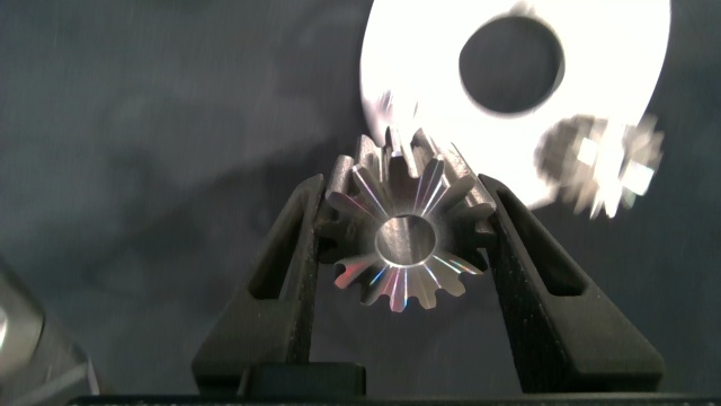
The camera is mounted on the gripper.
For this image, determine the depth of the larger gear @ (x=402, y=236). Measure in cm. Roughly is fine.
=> roughly 11 centimetres
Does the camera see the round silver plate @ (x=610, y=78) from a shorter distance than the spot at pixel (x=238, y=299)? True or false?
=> false
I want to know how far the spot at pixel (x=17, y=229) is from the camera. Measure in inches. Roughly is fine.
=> roughly 8 inches
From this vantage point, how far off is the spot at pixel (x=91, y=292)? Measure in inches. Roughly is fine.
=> roughly 9 inches
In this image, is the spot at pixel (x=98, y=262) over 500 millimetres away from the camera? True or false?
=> false
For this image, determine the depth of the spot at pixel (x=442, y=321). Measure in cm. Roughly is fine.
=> roughly 23 centimetres
